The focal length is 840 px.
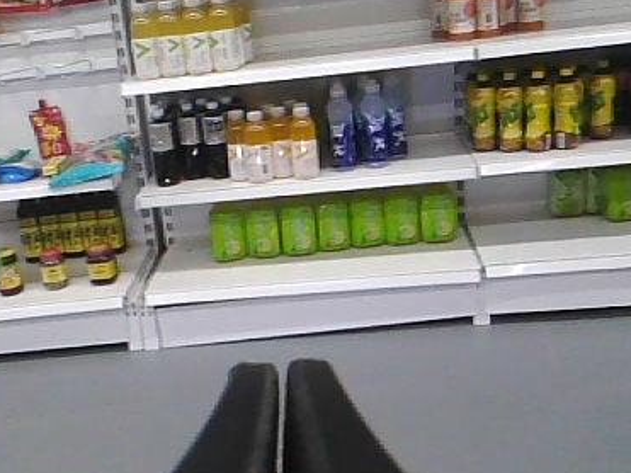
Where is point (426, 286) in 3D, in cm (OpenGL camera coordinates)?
(28.0, -12.9, -217.0)

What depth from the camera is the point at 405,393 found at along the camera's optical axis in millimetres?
1921

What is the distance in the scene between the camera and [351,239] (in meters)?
2.35

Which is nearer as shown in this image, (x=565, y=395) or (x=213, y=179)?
(x=565, y=395)

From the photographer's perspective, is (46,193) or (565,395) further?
(46,193)

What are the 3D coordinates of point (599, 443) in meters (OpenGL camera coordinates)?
(0.552, -0.404, -1.694)

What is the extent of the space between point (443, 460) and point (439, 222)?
0.79m

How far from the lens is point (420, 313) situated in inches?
86.41

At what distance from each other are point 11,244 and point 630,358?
1744mm

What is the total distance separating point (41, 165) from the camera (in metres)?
2.27

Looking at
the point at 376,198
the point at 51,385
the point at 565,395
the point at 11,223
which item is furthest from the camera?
the point at 11,223

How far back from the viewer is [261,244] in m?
2.31

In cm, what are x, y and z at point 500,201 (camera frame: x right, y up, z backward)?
(53.4, 10.1, -246.3)

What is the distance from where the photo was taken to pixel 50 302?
2.22m

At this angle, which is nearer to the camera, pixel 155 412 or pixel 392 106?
pixel 155 412

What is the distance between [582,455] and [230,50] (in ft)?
3.93

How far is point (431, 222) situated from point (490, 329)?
329 mm

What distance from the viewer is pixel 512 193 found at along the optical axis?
2455 millimetres

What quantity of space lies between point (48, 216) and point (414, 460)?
50.75 inches

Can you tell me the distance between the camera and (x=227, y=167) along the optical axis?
2.22m

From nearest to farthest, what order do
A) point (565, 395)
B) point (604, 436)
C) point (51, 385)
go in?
point (604, 436) < point (565, 395) < point (51, 385)

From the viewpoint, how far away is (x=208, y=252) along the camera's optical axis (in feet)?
7.98

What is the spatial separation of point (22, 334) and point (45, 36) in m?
0.83
